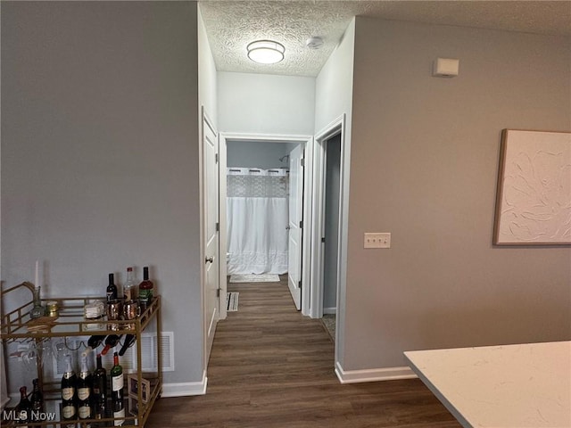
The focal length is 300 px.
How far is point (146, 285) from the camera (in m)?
1.897
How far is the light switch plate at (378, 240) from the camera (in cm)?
218.9
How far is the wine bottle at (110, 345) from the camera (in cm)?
179.3
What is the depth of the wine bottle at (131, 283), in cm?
191.2
